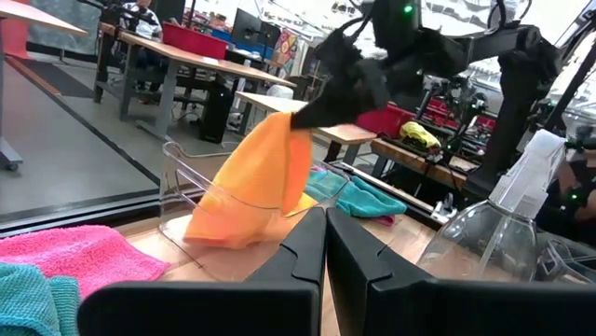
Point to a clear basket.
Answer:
(178,188)

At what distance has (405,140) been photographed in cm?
212.7

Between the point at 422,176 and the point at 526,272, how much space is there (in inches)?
67.83

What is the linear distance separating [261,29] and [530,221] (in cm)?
437.4

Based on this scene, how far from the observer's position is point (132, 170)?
228.2 cm

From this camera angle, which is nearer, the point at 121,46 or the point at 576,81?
the point at 576,81

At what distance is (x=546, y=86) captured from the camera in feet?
1.728

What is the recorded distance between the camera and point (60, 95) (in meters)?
3.201

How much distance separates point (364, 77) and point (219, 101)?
3.340 m

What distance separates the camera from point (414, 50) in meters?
0.396

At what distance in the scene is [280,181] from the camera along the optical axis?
14.44 inches

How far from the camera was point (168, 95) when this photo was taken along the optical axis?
2.889 m

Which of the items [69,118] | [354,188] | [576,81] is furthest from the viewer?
[69,118]

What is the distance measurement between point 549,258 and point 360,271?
1.781 feet

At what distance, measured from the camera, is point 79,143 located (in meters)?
2.392

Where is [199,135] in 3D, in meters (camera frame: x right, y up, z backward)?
(-1.160, 0.404, -3.483)

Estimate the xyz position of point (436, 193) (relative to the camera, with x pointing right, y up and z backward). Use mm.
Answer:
(817, -137, -1805)

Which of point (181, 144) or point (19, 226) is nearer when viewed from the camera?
point (19, 226)
